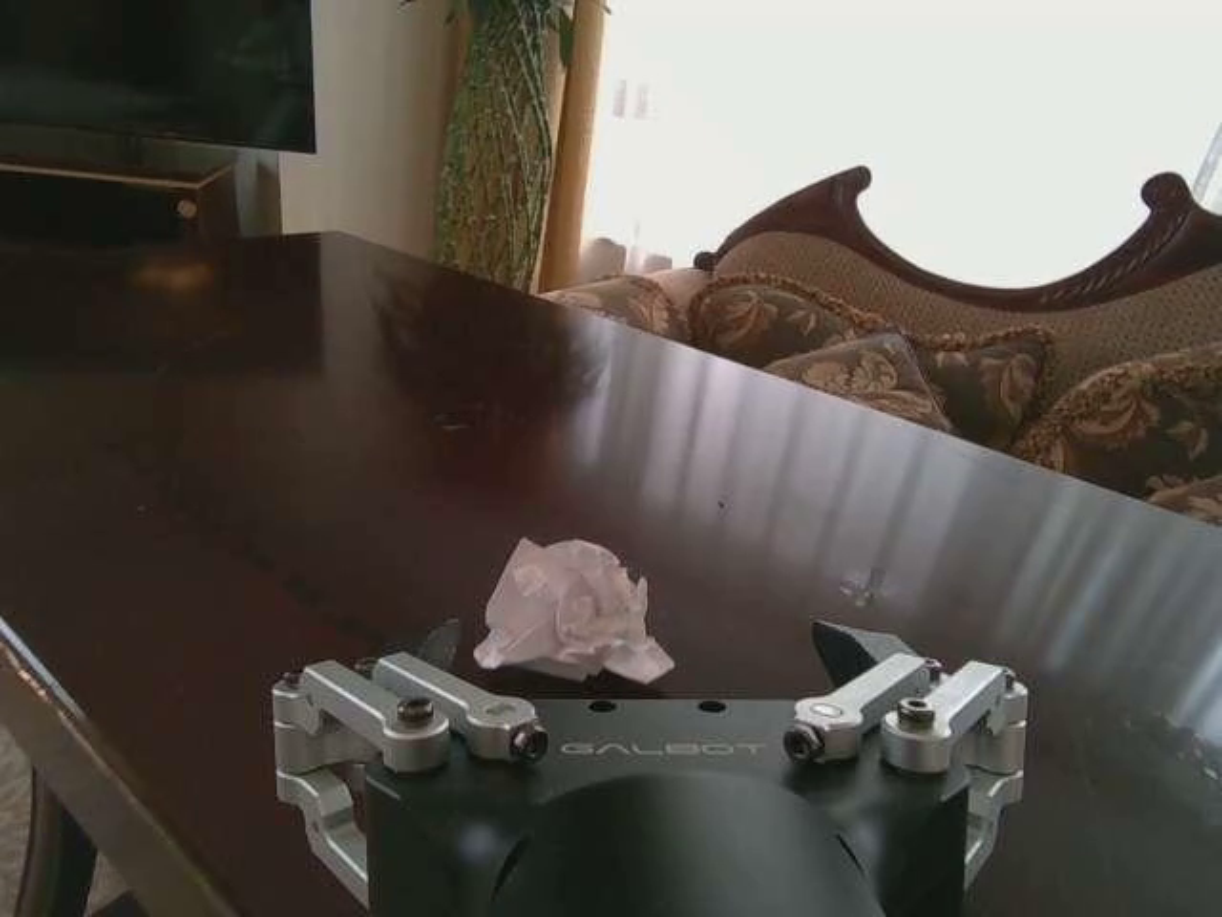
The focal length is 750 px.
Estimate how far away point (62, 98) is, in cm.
182.8
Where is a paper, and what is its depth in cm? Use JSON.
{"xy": [569, 608], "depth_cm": 23.3}
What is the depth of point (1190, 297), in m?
1.31
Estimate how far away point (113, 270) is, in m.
0.55
